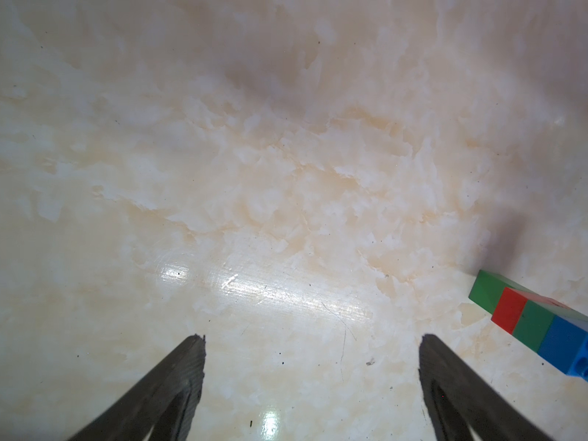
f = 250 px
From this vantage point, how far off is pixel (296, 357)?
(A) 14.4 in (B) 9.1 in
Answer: B
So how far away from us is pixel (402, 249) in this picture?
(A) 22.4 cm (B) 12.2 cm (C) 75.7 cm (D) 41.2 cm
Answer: A
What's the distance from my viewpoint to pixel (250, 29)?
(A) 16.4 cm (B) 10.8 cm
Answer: A
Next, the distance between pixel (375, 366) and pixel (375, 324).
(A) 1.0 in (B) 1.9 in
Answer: B
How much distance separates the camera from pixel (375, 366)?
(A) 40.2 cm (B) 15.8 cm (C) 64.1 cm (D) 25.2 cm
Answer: D
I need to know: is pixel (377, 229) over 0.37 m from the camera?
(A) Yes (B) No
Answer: B
